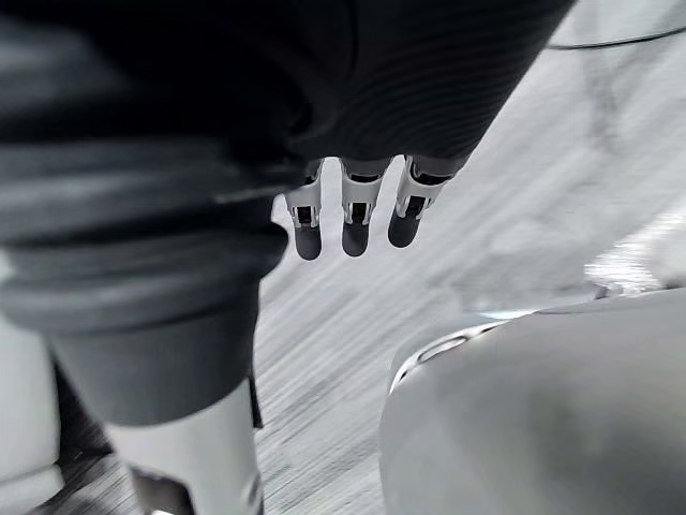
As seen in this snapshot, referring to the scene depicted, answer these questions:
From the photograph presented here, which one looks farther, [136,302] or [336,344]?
[336,344]

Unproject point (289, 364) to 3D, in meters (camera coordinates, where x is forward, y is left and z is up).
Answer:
(0.676, 0.091, -0.197)

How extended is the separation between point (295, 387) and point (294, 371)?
3.2 centimetres

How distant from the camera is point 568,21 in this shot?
1.713 ft

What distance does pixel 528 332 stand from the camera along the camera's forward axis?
14.1 cm

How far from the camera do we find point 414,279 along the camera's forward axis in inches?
23.05

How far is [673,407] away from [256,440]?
2.401 ft

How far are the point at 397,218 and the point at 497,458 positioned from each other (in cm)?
10.0

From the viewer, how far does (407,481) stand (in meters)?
0.13

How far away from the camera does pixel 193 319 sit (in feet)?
0.17

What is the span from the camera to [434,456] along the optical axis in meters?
0.12

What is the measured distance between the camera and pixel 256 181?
49 millimetres

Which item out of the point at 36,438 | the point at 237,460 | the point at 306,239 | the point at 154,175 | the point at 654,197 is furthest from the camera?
the point at 36,438

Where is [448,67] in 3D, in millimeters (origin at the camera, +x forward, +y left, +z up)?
(53, -19, 33)

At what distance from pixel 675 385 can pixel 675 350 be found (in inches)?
0.58

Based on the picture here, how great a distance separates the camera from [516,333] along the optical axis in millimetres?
144

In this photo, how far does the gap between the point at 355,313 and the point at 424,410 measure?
1.599 ft

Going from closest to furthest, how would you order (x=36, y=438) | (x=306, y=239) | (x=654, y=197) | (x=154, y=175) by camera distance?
(x=154, y=175), (x=306, y=239), (x=654, y=197), (x=36, y=438)

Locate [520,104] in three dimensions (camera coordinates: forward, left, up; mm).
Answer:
(545, -316, 280)

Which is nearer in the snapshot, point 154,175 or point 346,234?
point 154,175

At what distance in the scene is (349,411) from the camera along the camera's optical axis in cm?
60.9

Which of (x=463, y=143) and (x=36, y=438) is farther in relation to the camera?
(x=36, y=438)

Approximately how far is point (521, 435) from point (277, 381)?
0.63 m
